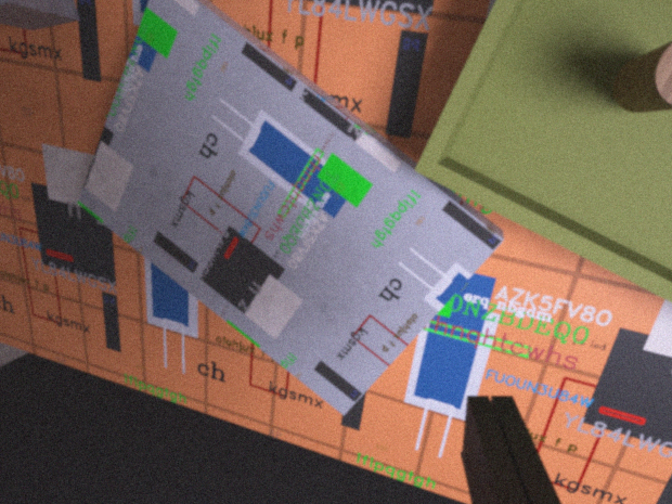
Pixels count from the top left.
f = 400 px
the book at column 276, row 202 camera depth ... 221 mm
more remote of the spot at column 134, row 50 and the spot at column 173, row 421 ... the spot at column 173, row 421
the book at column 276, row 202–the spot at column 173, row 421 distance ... 568 mm
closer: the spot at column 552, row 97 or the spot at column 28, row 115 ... the spot at column 552, row 97
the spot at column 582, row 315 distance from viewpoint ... 196 mm
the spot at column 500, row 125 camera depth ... 184 mm
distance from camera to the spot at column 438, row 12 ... 183 mm
